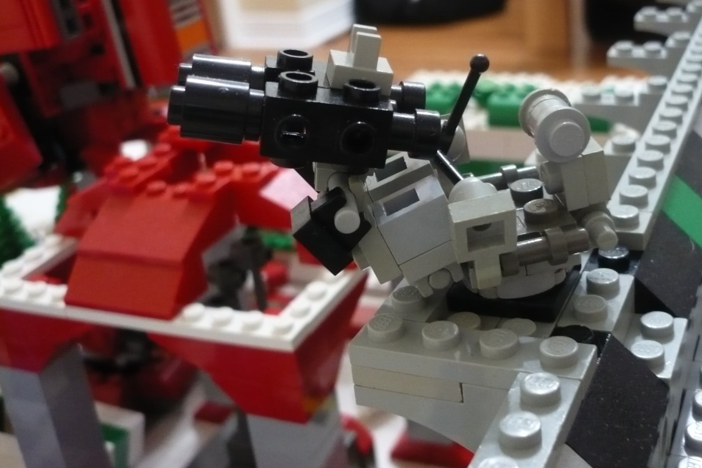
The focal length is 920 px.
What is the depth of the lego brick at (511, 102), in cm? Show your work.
Edge pixels: (489, 125), (534, 87)
Real span ≈ 2.4 cm
Span in the image = √((534 − 489)² + (125 − 87)²) = 59 px
Distance from the camera = focal length × real span ÷ span in the image = 920 × 2.4 ÷ 59 = 37.4 cm
